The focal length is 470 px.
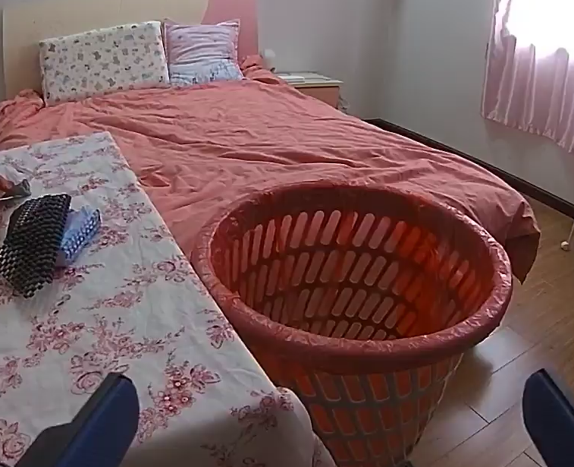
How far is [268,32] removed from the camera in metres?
2.783

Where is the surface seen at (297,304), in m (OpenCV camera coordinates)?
(0.012, 0.086, 0.561)

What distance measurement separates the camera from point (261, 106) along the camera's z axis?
195.3 centimetres

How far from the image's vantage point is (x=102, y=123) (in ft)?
5.670

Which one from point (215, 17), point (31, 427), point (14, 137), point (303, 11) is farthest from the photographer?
point (303, 11)

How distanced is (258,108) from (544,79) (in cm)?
157.3

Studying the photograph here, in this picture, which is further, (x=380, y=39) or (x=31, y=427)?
(x=380, y=39)

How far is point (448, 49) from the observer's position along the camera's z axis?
2773 millimetres

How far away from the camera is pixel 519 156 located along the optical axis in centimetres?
248.5

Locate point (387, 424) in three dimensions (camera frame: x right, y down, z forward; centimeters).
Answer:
(8.1, 15.7, 35.6)

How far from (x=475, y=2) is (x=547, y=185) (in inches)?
48.25

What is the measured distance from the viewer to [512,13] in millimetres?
2255

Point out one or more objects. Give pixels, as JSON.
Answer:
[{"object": "orange basket", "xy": [415, 329]}]

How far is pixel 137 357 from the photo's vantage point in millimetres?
257

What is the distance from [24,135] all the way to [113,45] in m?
0.806

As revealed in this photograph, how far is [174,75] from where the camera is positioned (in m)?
2.313

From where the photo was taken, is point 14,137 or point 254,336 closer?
point 254,336

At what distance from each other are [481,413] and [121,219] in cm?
107.0
